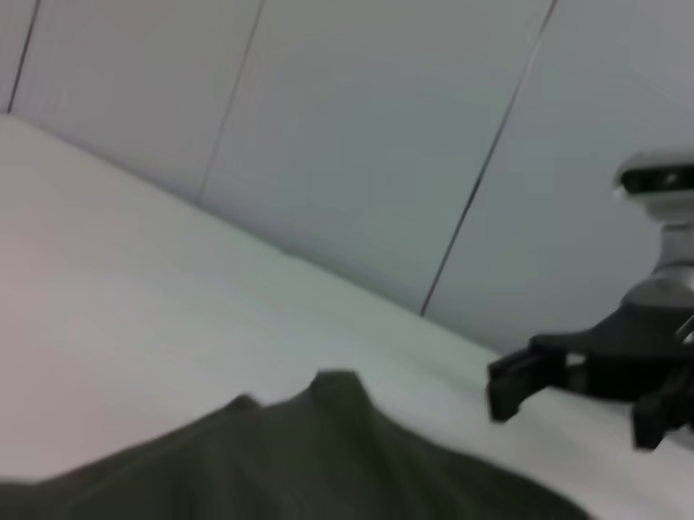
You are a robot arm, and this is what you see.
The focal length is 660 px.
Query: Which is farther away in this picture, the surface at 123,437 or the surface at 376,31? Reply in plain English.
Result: The surface at 376,31 is deeper.
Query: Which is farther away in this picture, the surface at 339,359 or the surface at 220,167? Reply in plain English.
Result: The surface at 220,167 is deeper.
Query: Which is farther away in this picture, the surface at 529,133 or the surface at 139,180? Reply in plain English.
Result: The surface at 139,180 is deeper.
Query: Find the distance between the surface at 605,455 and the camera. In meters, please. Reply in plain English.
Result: It's 0.624 metres away.
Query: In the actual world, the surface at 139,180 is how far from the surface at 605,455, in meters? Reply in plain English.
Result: Looks like 0.750 metres.
